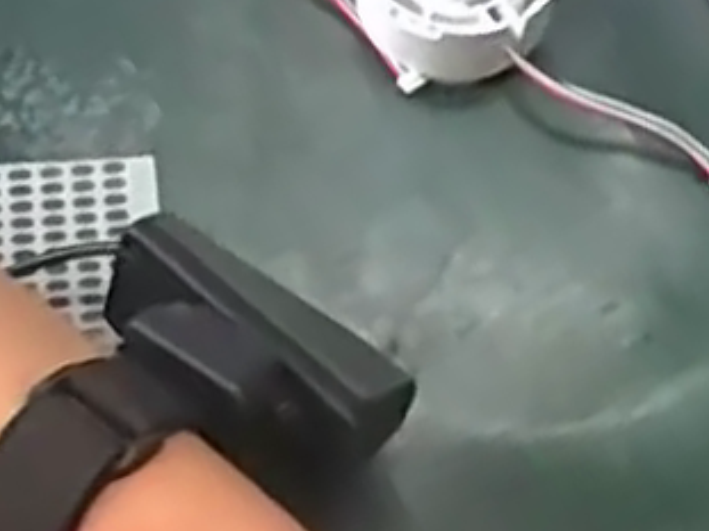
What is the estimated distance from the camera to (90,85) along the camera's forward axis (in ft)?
1.275

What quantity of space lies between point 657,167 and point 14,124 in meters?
0.172

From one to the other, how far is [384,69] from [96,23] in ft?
0.265

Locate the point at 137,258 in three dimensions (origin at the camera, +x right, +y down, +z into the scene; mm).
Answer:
(-50, -2, 334)

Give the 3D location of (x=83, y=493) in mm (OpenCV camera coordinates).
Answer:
(-50, 42, 276)

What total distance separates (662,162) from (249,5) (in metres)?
0.122

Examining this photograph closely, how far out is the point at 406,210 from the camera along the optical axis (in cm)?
38.4

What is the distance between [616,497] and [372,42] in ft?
0.448

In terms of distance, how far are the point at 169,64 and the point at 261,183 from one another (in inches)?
1.77

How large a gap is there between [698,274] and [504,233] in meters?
0.051

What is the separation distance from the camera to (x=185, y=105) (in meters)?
0.394

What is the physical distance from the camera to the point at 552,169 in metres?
0.385

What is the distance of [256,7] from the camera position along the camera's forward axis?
0.402m

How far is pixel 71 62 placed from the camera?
1.297 ft

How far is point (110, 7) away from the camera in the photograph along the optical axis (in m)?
0.400

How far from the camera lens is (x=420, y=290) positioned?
0.374m

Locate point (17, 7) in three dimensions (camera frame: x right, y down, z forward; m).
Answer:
(-0.093, -0.071, 0.397)

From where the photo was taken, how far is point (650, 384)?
35.7 centimetres
